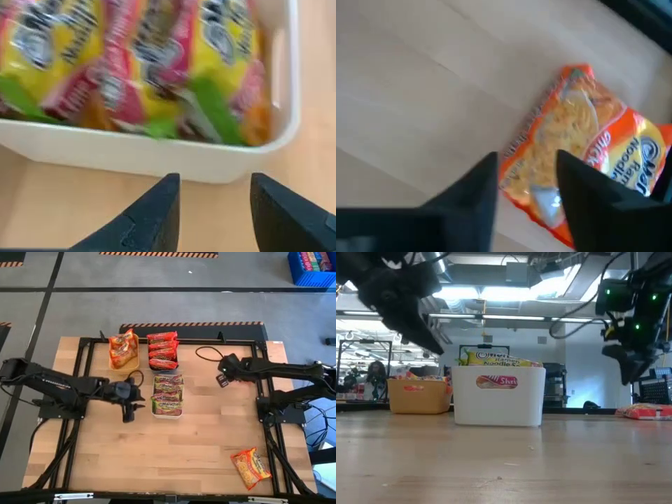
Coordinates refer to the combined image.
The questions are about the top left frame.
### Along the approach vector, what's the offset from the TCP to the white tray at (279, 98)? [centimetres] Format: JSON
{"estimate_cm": 8.4}

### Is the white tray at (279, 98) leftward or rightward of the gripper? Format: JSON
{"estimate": "right"}

